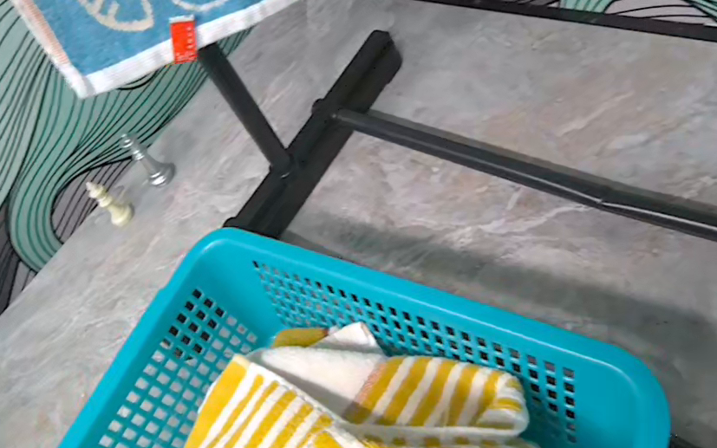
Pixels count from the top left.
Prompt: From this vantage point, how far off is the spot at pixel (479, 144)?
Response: 56.8 cm

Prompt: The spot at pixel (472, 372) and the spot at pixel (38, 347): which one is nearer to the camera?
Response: the spot at pixel (472, 372)

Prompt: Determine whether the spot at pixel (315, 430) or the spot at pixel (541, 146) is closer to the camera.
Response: the spot at pixel (315, 430)

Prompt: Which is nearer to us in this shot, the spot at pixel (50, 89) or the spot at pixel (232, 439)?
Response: the spot at pixel (232, 439)

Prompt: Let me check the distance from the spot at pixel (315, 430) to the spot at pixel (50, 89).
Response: 58.1 cm

